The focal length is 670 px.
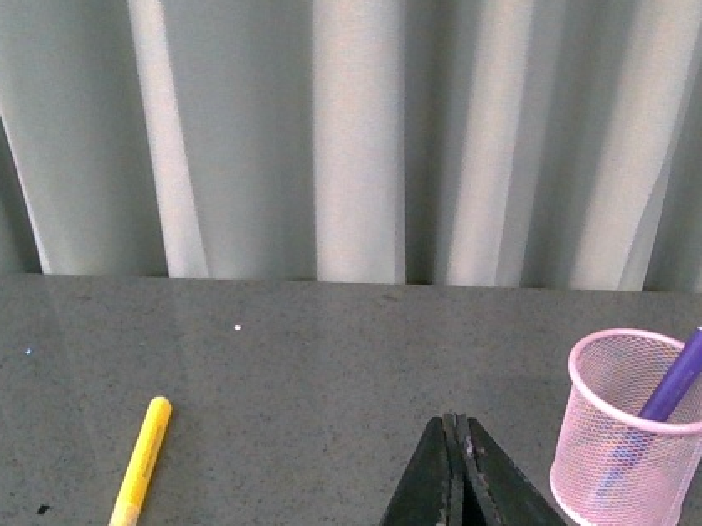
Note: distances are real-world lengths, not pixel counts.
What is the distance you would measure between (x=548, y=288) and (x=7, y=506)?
1.713 ft

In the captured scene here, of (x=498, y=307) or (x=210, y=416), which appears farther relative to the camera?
(x=498, y=307)

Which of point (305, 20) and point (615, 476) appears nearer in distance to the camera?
point (615, 476)

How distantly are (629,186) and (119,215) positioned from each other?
1.571ft

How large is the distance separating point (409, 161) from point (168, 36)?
229mm

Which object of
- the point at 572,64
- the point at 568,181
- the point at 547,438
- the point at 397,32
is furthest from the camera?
the point at 568,181

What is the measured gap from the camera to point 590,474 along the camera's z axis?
37.4 cm

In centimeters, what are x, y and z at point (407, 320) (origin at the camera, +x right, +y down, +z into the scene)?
(5.2, 5.3, 60.1)

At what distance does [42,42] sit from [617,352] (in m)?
0.498

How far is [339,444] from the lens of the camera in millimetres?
455

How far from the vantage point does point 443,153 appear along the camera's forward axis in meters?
0.625

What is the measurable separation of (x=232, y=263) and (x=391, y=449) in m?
0.279

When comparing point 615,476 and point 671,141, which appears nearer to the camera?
point 615,476

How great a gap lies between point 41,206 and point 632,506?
0.540 metres

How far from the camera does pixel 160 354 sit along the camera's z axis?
550mm

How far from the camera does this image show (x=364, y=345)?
0.564 m

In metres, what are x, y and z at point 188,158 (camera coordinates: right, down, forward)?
(-0.138, -0.088, 0.581)

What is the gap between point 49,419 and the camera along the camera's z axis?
479 mm

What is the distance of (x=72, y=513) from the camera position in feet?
1.322

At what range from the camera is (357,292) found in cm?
64.4

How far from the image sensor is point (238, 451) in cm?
45.0

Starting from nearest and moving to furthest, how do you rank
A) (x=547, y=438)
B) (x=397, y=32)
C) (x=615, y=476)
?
(x=615, y=476), (x=547, y=438), (x=397, y=32)

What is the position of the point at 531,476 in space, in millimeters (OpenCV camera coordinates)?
(119, 141, 428)
